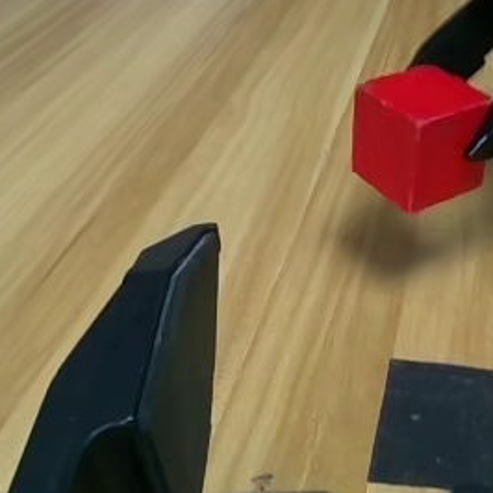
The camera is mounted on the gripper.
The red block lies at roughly 266 mm from the camera.
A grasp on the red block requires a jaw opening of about 47 mm.
